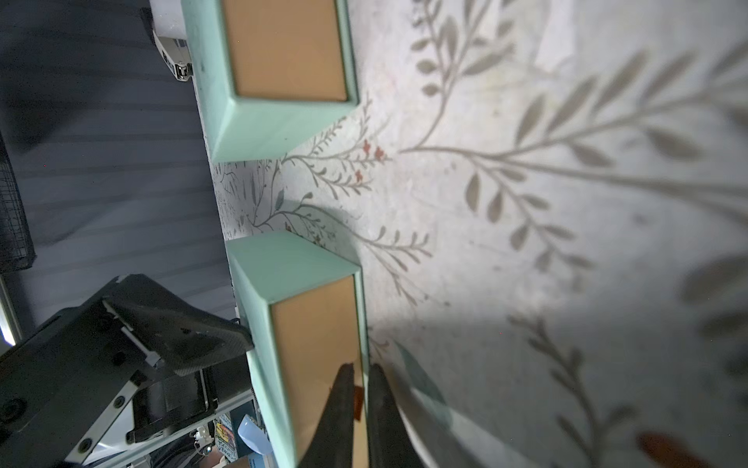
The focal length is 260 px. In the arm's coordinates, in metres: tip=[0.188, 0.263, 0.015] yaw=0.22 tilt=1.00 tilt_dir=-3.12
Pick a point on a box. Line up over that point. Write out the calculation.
Box: at (297, 286)
Where the gripper would land: (381, 369)
Error right in the picture ≈ -0.015 m
Error up in the picture ≈ 0.034 m
Picture right, in the arm's axes = (cos(yaw), sin(yaw)) = (cos(0.22), sin(0.22)) = (0.976, 0.218)
Picture up, in the arm's axes = (-sin(yaw), cos(yaw)) = (-0.218, 0.976)
Move = error right × picture right + error up × picture up = -0.015 × (0.976, 0.218) + 0.034 × (-0.218, 0.976) = (-0.022, 0.030) m
Target = tip + move = (0.188, 0.263) + (-0.022, 0.030) = (0.166, 0.293) m
Distance to move = √((-0.022)² + 0.030²) = 0.037 m
Lined up already (within 0.02 m)? 0.037 ≥ 0.02, so no
